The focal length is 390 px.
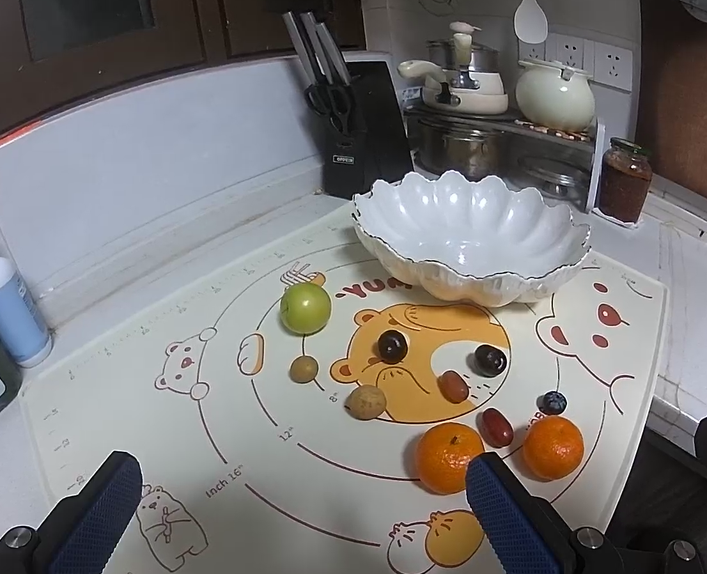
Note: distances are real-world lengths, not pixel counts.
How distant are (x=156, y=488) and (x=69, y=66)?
0.534 metres

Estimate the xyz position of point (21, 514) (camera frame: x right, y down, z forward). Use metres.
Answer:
(-0.269, 0.179, 0.193)

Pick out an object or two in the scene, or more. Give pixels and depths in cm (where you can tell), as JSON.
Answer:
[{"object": "white scalloped bowl", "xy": [468, 235], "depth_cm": 52.3}, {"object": "blueberry", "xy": [555, 401], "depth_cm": 27.8}, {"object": "cartoon mat", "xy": [282, 548], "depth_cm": 20.2}, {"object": "knife block", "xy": [363, 126], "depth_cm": 58.6}, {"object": "jar", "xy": [625, 181]}, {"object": "green apple", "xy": [304, 309], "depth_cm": 35.2}]

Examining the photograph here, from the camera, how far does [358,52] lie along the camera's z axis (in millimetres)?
724

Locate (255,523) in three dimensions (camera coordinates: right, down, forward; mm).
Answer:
(-61, 153, 216)

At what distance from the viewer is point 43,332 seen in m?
0.353

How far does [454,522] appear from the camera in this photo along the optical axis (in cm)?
21.5

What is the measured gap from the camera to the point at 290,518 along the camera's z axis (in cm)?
22.1

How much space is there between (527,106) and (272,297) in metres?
0.602

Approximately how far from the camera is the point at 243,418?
0.291 meters

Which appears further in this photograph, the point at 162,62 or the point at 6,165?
the point at 162,62

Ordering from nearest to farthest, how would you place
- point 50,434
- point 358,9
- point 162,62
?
point 50,434, point 162,62, point 358,9

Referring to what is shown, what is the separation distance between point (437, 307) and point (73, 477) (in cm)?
38.3

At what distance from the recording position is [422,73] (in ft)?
1.893

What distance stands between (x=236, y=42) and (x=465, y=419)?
0.644 metres

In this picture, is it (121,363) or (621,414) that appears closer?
(621,414)

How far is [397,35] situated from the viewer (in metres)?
0.738

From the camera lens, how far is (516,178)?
2.516ft
